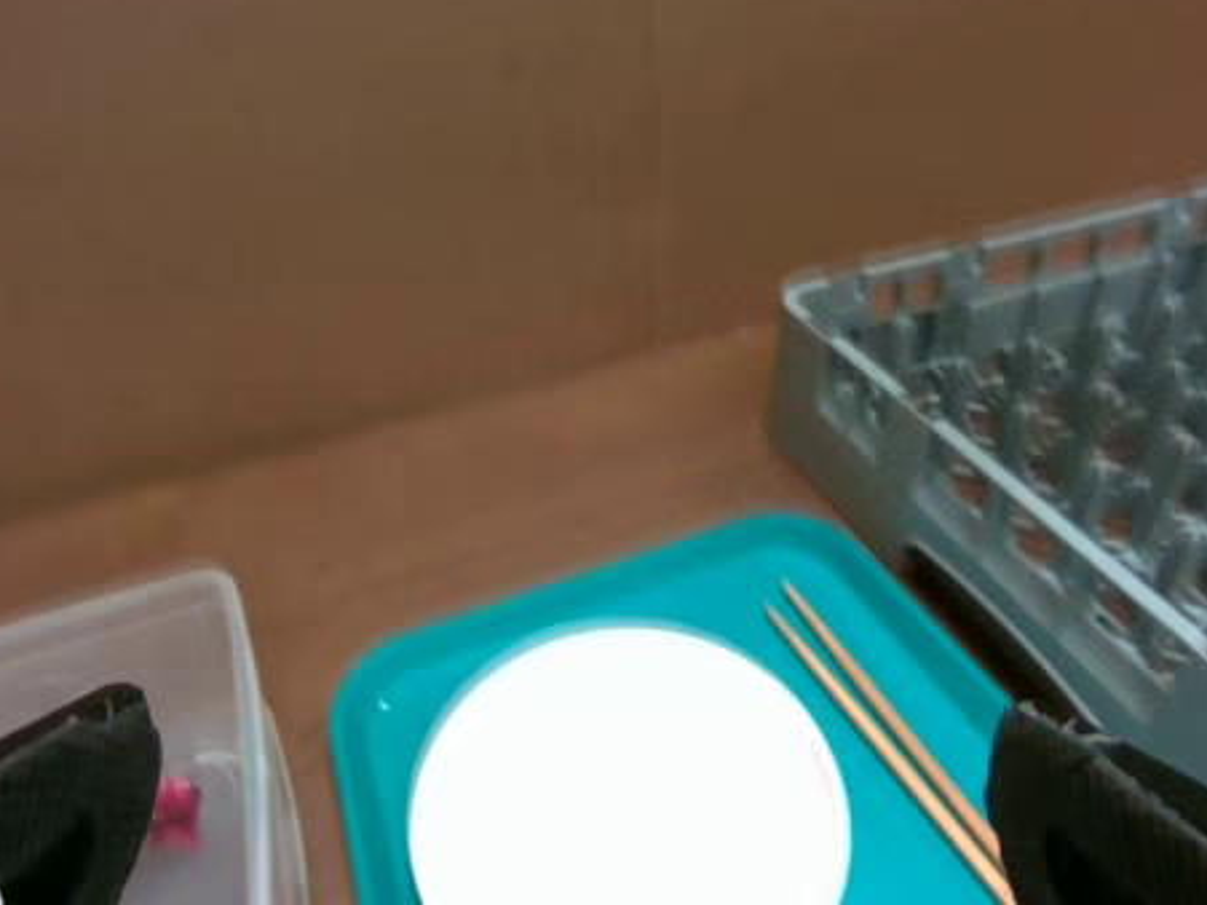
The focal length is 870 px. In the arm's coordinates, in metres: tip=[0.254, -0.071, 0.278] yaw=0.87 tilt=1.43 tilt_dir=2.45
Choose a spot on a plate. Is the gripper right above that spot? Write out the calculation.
Plate: pixel (630, 769)
Going straight down, the gripper lands: below the image
Offset right in the image ≈ 0.006 m
Offset up in the image ≈ 0.184 m
Image right, in the arm's axes = (cos(yaw), sin(yaw)) = (cos(0.87), sin(0.87)) = (0.645, 0.764)
Image up, in the arm's axes = (-sin(yaw), cos(yaw)) = (-0.764, 0.645)
Move = offset right · image right + offset up · image up = 0.006 · (0.645, 0.764) + 0.184 · (-0.764, 0.645) = (-0.137, 0.123) m
Goal = tip + move = (0.254, -0.071) + (-0.137, 0.123) = (0.117, 0.052) m
Length of the move = √((-0.137)² + 0.123²) = 0.184 m
Lined up (within 0.02 m)? 0.184 ≥ 0.02, so no
